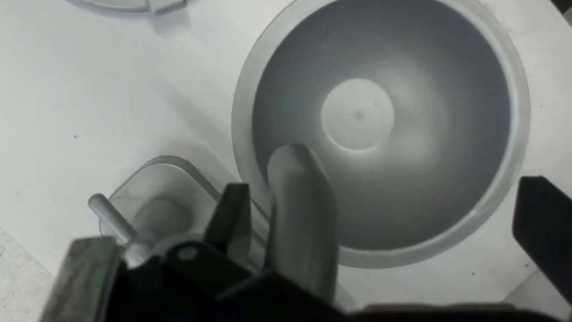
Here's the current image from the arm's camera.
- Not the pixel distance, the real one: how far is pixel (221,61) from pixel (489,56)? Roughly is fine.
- 15 cm
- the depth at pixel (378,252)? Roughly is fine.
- 29 cm
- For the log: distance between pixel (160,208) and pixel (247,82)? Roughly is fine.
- 8 cm
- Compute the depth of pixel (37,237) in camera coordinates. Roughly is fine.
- 29 cm
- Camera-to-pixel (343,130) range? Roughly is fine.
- 31 cm
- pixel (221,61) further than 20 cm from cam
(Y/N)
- Y
